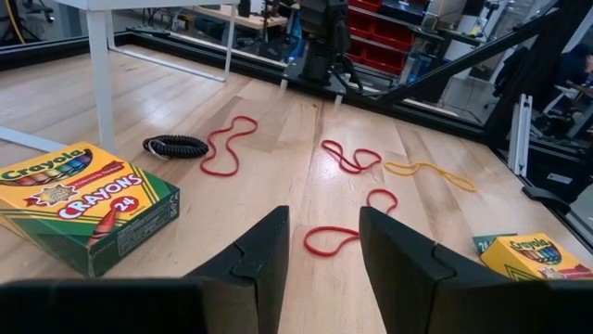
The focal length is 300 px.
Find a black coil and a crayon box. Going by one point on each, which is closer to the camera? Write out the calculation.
Black coil: at (171, 147), depth ≈ 29.0 cm
Crayon box: at (523, 256), depth ≈ 25.3 cm
Comparison: 25.3 < 29.0
Closer: crayon box
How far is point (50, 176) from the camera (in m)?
0.197
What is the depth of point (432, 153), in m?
0.473
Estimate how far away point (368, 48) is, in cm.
382.7
